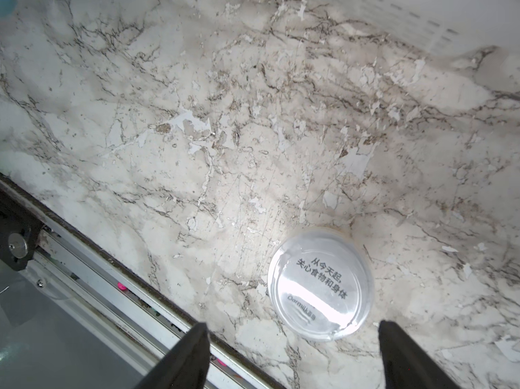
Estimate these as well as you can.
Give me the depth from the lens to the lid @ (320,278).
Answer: I'd say 15.6 cm.
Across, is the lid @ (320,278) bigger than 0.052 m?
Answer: Yes.
